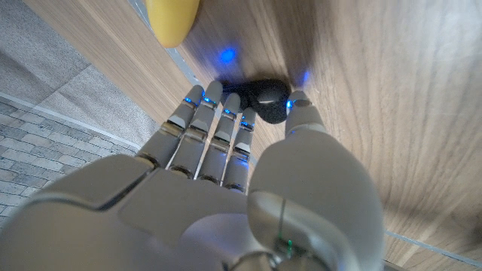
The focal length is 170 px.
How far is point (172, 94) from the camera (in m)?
0.274
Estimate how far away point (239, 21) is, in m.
0.126
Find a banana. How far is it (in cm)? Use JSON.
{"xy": [172, 18], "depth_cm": 11.8}
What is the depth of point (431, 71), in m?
0.096
